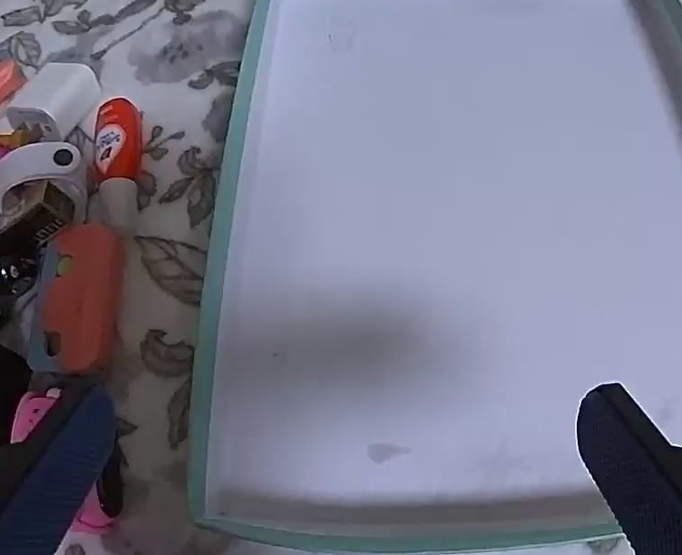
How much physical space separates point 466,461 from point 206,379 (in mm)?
99

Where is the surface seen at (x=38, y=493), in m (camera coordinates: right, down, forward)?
(-0.049, 0.037, 0.077)

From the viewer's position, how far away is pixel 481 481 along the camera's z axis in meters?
0.191

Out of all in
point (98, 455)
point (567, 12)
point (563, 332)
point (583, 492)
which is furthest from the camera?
point (567, 12)

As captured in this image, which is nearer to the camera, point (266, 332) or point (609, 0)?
point (266, 332)

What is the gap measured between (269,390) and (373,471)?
0.051 m

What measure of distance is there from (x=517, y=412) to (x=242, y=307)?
0.117 metres

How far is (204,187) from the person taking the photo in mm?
260

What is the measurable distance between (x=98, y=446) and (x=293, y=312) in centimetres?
13.1

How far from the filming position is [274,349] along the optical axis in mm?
221

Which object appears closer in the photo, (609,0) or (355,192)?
(355,192)

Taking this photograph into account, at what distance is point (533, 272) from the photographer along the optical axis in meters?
0.219

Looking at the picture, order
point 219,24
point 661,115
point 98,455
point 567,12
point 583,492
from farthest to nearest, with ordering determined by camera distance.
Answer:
point 219,24, point 567,12, point 661,115, point 583,492, point 98,455

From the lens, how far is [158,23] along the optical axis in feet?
1.036

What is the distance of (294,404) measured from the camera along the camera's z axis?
0.212 meters

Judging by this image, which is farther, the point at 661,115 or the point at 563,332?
the point at 661,115

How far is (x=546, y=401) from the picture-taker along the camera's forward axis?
0.652 feet

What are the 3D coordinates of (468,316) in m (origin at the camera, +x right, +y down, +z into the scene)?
(0.050, 0.016, 0.216)

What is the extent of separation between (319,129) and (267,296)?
0.086m

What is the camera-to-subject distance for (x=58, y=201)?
0.752ft

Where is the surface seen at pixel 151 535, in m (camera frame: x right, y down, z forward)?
(-0.075, 0.104, 0.198)

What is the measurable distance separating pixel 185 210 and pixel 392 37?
0.142 meters

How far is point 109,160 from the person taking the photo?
9.87 inches
